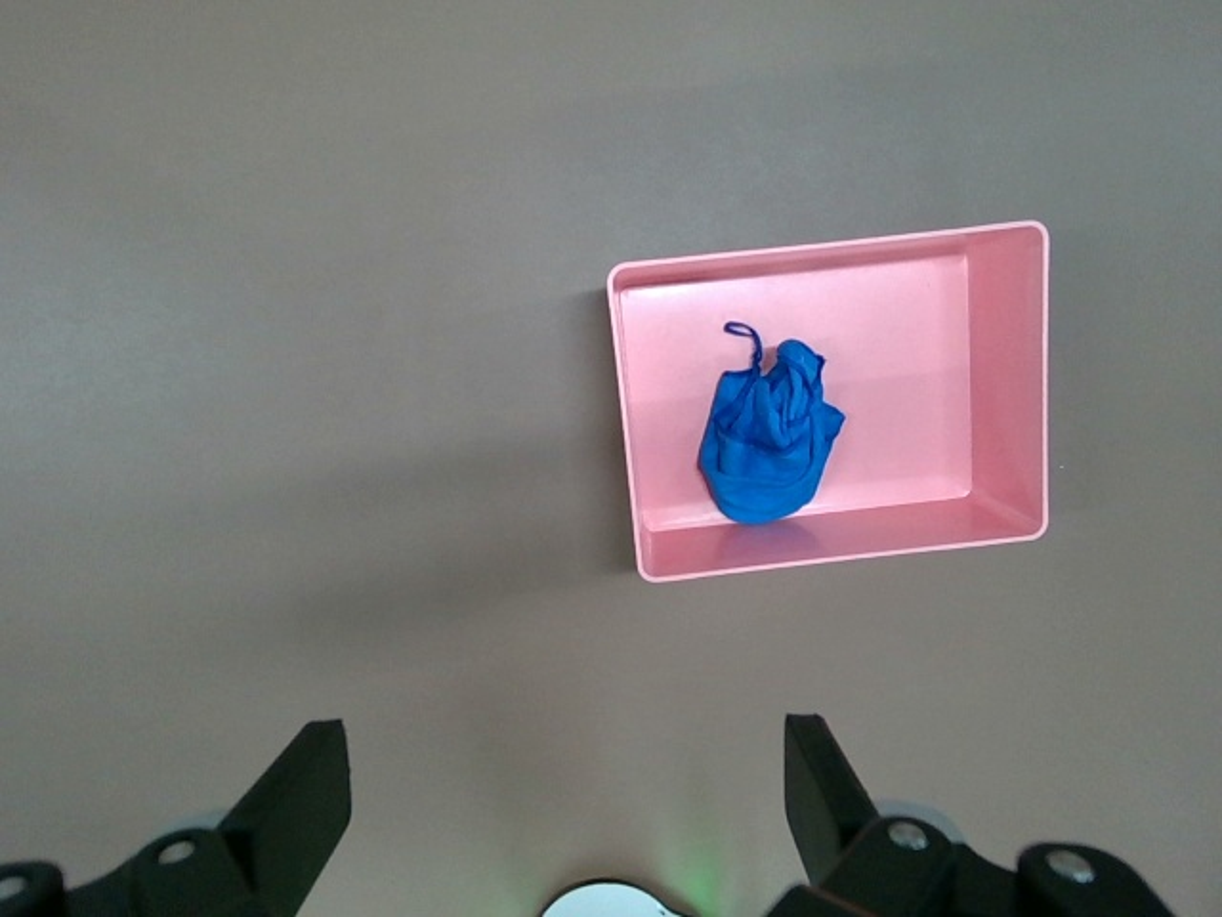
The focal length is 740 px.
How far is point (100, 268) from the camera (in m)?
0.615
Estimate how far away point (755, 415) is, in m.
0.636
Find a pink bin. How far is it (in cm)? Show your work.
Pixel: (995, 383)
Edges: (622, 424), (1044, 381)
Span in the image = sqrt((1044 - 622)^2 + (424 - 381)^2) = 424 px
Actual span ≈ 33.5 cm
Distance from the camera = focal length * actual span / span in the image = 740 * 33.5 / 424 = 58.5 cm
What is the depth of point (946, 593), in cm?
67.9
